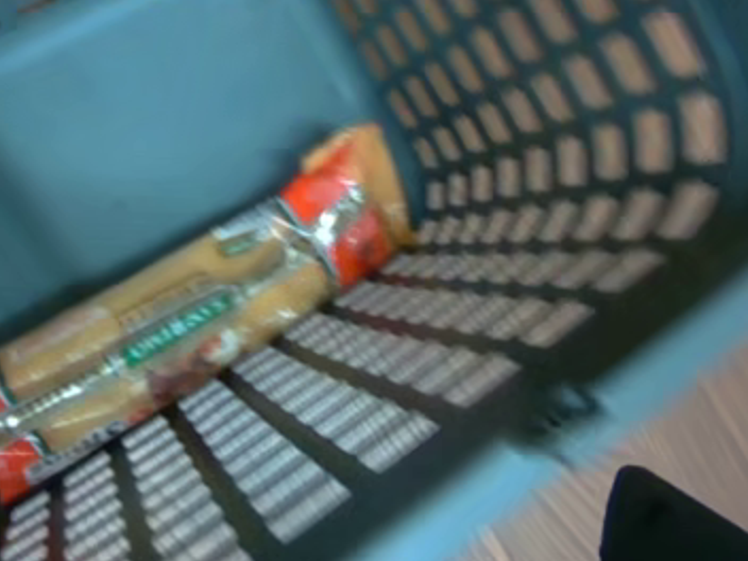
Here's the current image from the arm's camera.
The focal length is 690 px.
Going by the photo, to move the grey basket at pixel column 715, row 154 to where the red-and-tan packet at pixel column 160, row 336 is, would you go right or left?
Left
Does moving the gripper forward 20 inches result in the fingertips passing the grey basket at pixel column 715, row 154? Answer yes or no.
Yes
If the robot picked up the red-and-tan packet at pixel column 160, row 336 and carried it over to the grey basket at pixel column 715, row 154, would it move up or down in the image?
Up
